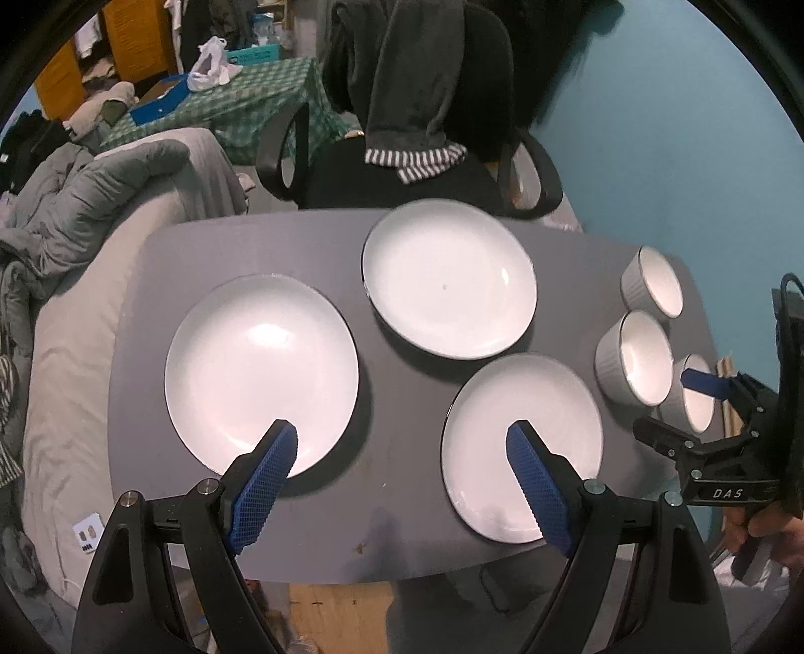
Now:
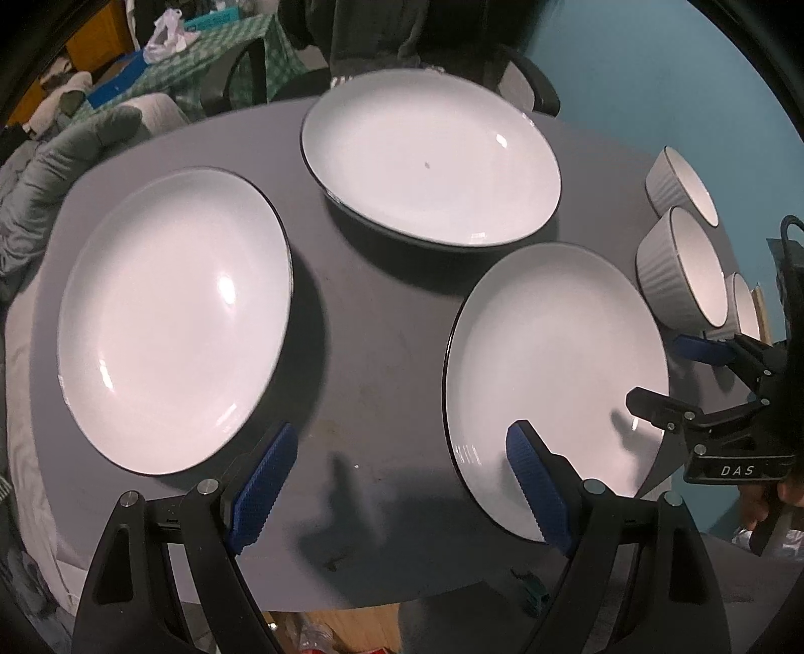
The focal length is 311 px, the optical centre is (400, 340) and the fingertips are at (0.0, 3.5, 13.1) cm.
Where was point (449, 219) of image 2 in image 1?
[455, 331]
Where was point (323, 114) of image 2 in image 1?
[379, 238]
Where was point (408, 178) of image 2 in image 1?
[430, 297]
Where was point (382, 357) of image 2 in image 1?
[403, 423]
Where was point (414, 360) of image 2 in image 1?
[422, 426]
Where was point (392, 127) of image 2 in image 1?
[425, 252]
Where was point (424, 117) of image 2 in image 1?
[449, 243]
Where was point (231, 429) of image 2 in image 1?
[304, 465]
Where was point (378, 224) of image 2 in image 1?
[410, 339]
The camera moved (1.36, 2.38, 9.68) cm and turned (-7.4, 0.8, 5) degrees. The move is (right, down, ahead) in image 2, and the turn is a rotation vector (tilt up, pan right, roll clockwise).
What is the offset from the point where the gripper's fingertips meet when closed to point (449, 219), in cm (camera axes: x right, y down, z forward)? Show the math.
Match in image 1: (455, 331)
Lens distortion: too large to triangulate
Depth: about 16.2 cm
Right of the camera: about 2.7 cm
Down from the camera: about -6.7 cm
Offset = (right, down, depth) - fingertips = (2.7, -6.7, 16.2) - (0.0, 3.5, 13.1) = (2.7, -10.2, 3.1) cm
Would the fingertips close on that exact spot? no
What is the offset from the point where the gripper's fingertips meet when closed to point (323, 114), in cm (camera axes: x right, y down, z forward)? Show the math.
Match in image 1: (379, 238)
Lens distortion: too large to triangulate
Depth: about 15.5 cm
Right of the camera: about -4.9 cm
Down from the camera: about -14.4 cm
Offset = (right, down, depth) - fingertips = (-4.9, -14.4, 15.5) - (0.0, 3.5, 13.1) = (-4.9, -17.9, 2.4) cm
Would the fingertips close on that exact spot? no
